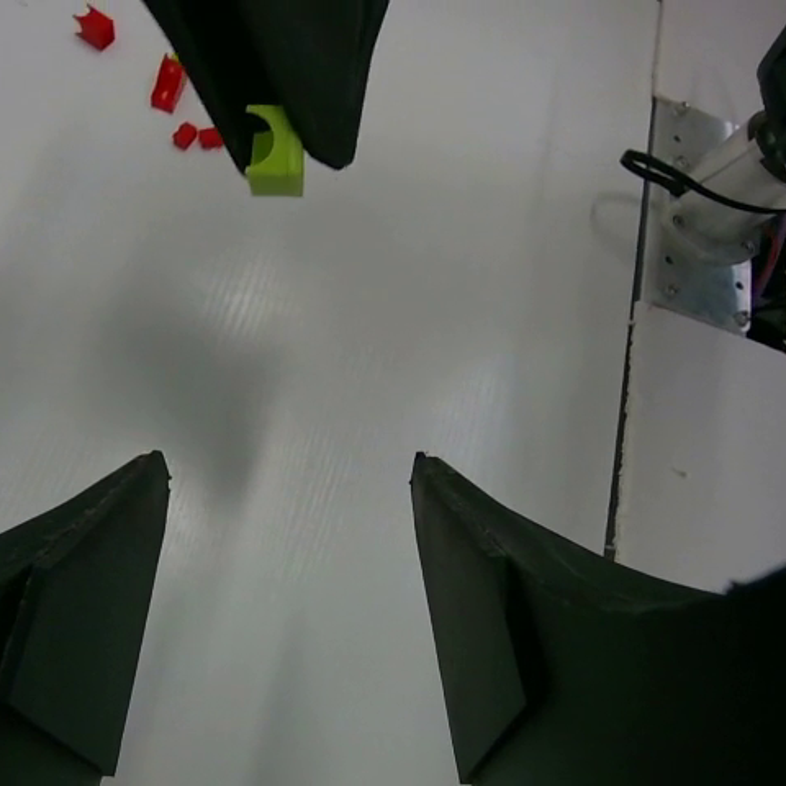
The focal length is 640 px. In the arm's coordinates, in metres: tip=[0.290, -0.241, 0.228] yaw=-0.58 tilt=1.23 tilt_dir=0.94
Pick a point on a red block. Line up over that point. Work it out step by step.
Red block: pixel (169, 85)
Going straight down, the gripper lands at: (243, 567)
Offset right in the image: about -0.063 m
Offset up in the image: about 0.316 m
Image right, in the arm's axes = (cos(yaw), sin(yaw)) = (cos(-0.58), sin(-0.58)) = (0.836, -0.548)
Image up, in the arm's axes = (-sin(yaw), cos(yaw)) = (0.548, 0.836)
Move = offset right * image right + offset up * image up = -0.063 * (0.836, -0.548) + 0.316 * (0.548, 0.836) = (0.121, 0.299) m
New position = tip + move = (0.290, -0.241) + (0.121, 0.299) = (0.411, 0.058) m
Length of the move = sqrt(0.121^2 + 0.299^2) = 0.323 m
Lined up to begin with (within 0.02 m)? 0.323 >= 0.02, so no
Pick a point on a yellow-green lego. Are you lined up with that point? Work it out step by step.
Yellow-green lego: pixel (274, 171)
Going straight down, the gripper lands at: (243, 567)
Offset right in the image: about -0.006 m (as if seen from straight overhead; perspective puts the point's pixel right of the landing spot)
Offset up in the image: about 0.063 m
Image right, in the arm's axes = (cos(yaw), sin(yaw)) = (cos(-0.58), sin(-0.58)) = (0.836, -0.548)
Image up, in the arm's axes = (-sin(yaw), cos(yaw)) = (0.548, 0.836)
Move = offset right * image right + offset up * image up = -0.006 * (0.836, -0.548) + 0.063 * (0.548, 0.836) = (0.030, 0.056) m
New position = tip + move = (0.290, -0.241) + (0.030, 0.056) = (0.320, -0.185) m
Length of the move = sqrt(0.030^2 + 0.056^2) = 0.064 m
Lined up (within 0.02 m)? 0.064 >= 0.02, so no
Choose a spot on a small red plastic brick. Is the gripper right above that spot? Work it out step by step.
Small red plastic brick: pixel (97, 25)
Going straight down, the gripper lands at: (243, 567)
Offset right in the image: about -0.114 m
Offset up in the image: about 0.356 m
Image right, in the arm's axes = (cos(yaw), sin(yaw)) = (cos(-0.58), sin(-0.58)) = (0.836, -0.548)
Image up, in the arm's axes = (-sin(yaw), cos(yaw)) = (0.548, 0.836)
Move = offset right * image right + offset up * image up = -0.114 * (0.836, -0.548) + 0.356 * (0.548, 0.836) = (0.100, 0.360) m
New position = tip + move = (0.290, -0.241) + (0.100, 0.360) = (0.390, 0.119) m
Length of the move = sqrt(0.100^2 + 0.360^2) = 0.374 m
Lined up (within 0.02 m)? 0.374 >= 0.02, so no
